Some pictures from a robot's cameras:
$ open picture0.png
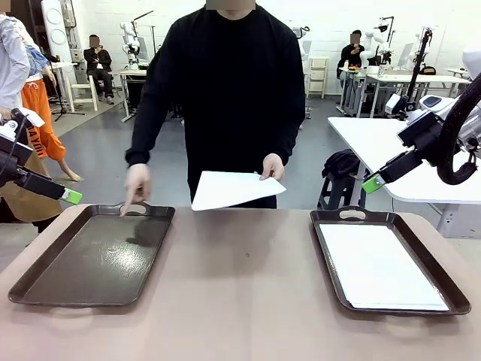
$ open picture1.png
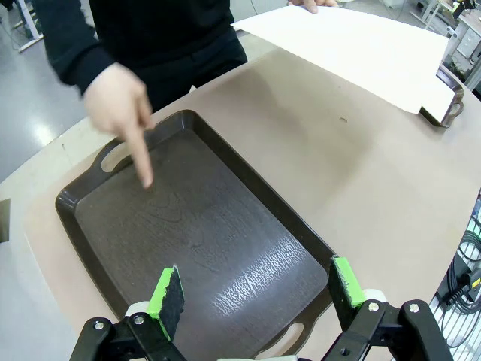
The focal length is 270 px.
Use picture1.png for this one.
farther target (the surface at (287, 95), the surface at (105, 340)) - The surface at (287, 95).
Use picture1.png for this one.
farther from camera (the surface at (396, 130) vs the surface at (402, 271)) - The surface at (396, 130).
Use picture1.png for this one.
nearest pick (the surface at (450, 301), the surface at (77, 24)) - The surface at (77, 24).
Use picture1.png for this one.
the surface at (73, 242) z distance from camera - 34.2 centimetres.
